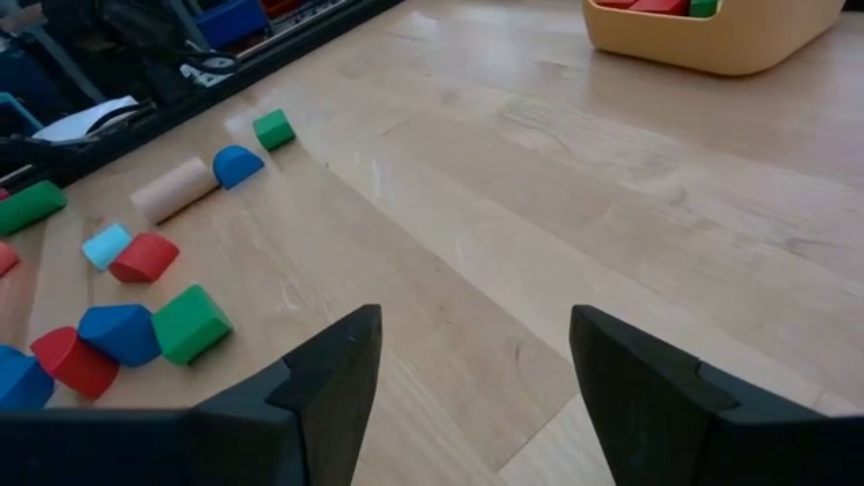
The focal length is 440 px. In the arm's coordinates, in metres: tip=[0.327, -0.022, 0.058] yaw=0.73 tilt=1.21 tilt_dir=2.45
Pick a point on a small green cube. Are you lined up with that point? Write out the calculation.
Small green cube: at (191, 323)
Going straight down, the gripper lands at: (537, 432)
Error right in the image ≈ -0.158 m
Error up in the image ≈ 0.068 m
Image right, in the arm's axes = (cos(yaw), sin(yaw)) = (cos(0.73), sin(0.73)) = (0.745, 0.667)
Image up, in the arm's axes = (-sin(yaw), cos(yaw)) = (-0.667, 0.745)
Move = error right × image right + error up × image up = -0.158 × (0.745, 0.667) + 0.068 × (-0.667, 0.745) = (-0.163, -0.055) m
Goal = tip + move = (0.327, -0.022) + (-0.163, -0.055) = (0.164, -0.077) m
Distance to move = √((-0.163)² + (-0.055)²) = 0.172 m
Lined up (within 0.02 m)? 0.172 ≥ 0.02, so no
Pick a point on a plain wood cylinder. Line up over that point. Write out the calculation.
Plain wood cylinder: at (186, 182)
Going straight down, the gripper lands at: (537, 432)
Error right in the image ≈ -0.238 m
Error up in the image ≈ 0.225 m
Image right, in the arm's axes = (cos(yaw), sin(yaw)) = (cos(0.73), sin(0.73)) = (0.745, 0.667)
Image up, in the arm's axes = (-sin(yaw), cos(yaw)) = (-0.667, 0.745)
Move = error right × image right + error up × image up = -0.238 × (0.745, 0.667) + 0.225 × (-0.667, 0.745) = (-0.327, 0.009) m
Goal = tip + move = (0.327, -0.022) + (-0.327, 0.009) = (0.000, -0.013) m
Distance to move = √((-0.327)² + 0.009²) = 0.327 m
Lined up before moving (within 0.02 m)? 0.327 ≥ 0.02, so no
